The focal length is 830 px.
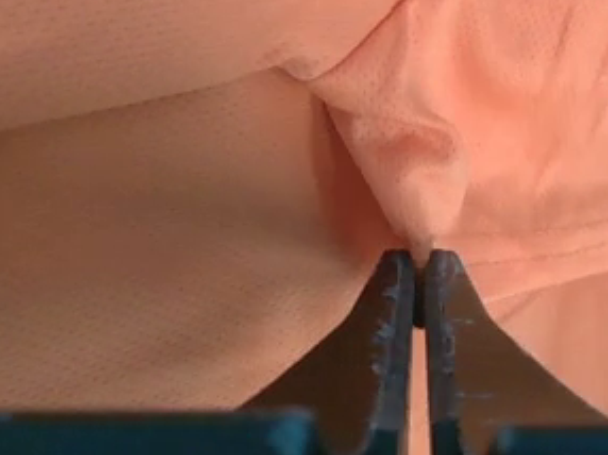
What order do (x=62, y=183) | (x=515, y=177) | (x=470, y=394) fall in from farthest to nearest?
(x=515, y=177) → (x=62, y=183) → (x=470, y=394)

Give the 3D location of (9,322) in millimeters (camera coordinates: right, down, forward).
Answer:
(-40, 13, 123)

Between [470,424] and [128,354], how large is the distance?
73mm

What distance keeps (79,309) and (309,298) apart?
0.041 metres

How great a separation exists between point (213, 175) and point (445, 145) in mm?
42

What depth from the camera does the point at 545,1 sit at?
0.524 feet

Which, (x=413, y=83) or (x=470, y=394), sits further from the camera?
(x=413, y=83)

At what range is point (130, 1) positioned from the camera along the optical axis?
11.5 centimetres

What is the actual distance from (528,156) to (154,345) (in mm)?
87

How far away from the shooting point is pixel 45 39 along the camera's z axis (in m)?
0.111

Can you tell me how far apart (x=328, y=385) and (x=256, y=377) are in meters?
0.062

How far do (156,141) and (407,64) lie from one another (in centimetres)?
4.5

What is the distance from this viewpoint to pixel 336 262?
0.509ft

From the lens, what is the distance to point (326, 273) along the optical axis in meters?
0.154

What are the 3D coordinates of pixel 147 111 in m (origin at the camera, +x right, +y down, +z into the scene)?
(-0.024, -0.018, 0.130)

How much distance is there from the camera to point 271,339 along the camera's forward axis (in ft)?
0.486

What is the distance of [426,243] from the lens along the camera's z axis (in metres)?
0.151

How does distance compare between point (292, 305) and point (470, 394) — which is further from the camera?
point (292, 305)

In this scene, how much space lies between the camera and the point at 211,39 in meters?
0.126

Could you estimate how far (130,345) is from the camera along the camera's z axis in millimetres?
134

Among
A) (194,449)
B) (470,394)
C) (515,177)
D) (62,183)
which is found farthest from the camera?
(515,177)

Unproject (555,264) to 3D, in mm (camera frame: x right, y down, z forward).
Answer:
(59, 9, 189)
